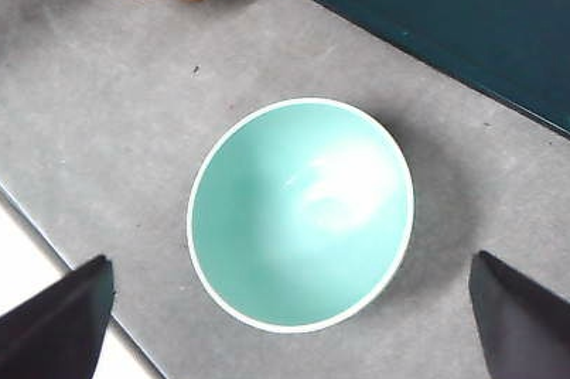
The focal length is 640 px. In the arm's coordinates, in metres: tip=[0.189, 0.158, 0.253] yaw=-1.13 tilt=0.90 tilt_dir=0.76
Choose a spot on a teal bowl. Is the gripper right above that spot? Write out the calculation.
Teal bowl: at (300, 215)
Going straight down, the gripper lands at: (461, 377)
Offset right in the image ≈ -0.082 m
Offset up in the image ≈ 0.089 m
Image right, in the arm's axes = (cos(yaw), sin(yaw)) = (cos(-1.13), sin(-1.13)) = (0.427, -0.904)
Image up, in the arm's axes = (-sin(yaw), cos(yaw)) = (0.904, 0.427)
Move = offset right · image right + offset up · image up = -0.082 · (0.427, -0.904) + 0.089 · (0.904, 0.427) = (0.045, 0.112) m
Target = tip + move = (0.189, 0.158) + (0.045, 0.112) = (0.234, 0.270) m
Length of the move = √(0.045² + 0.112²) = 0.121 m
Lined up (within 0.02 m)? 0.121 ≥ 0.02, so no
